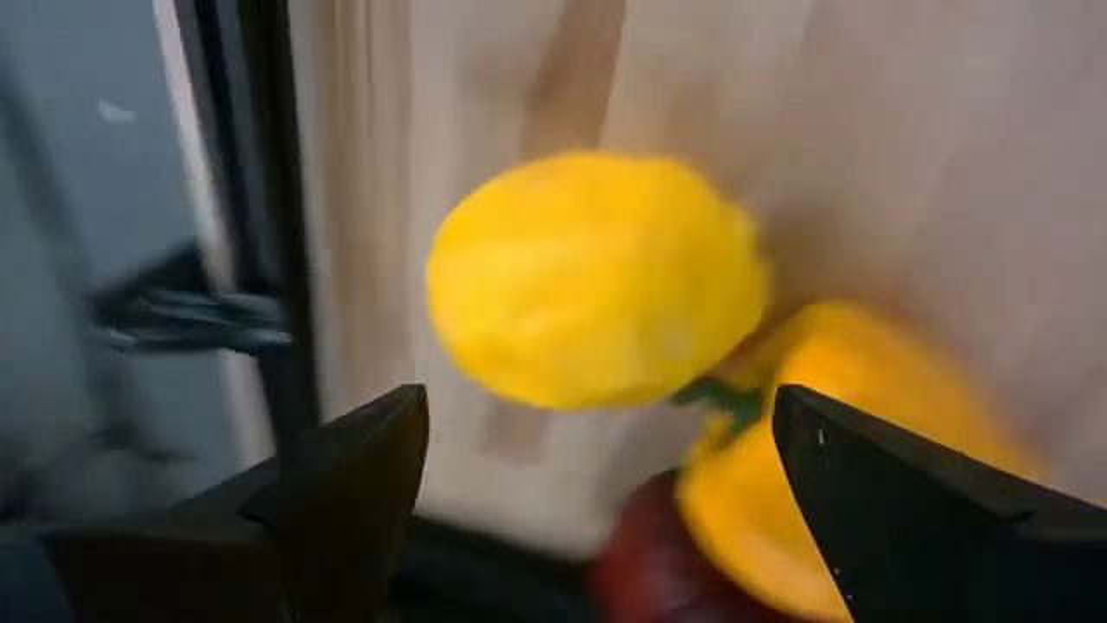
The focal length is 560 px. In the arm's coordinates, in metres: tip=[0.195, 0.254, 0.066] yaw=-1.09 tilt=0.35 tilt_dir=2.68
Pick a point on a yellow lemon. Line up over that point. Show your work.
Yellow lemon: pixel (597, 277)
Spot straight below the gripper: (619, 380)
Gap right in the image: about -0.007 m
Gap up in the image: about 0.022 m
Image right, in the arm's axes = (cos(yaw), sin(yaw)) = (cos(-1.09), sin(-1.09)) = (0.462, -0.887)
Image up, in the arm's axes = (-sin(yaw), cos(yaw)) = (0.887, 0.462)
Move = gap right * image right + gap up * image up = -0.007 * (0.462, -0.887) + 0.022 * (0.887, 0.462) = (0.016, 0.016) m
Goal = tip + move = (0.195, 0.254) + (0.016, 0.016) = (0.211, 0.270) m
Distance to move = sqrt(0.016^2 + 0.016^2) = 0.023 m
Lined up already (within 0.02 m)? 0.023 >= 0.02, so no
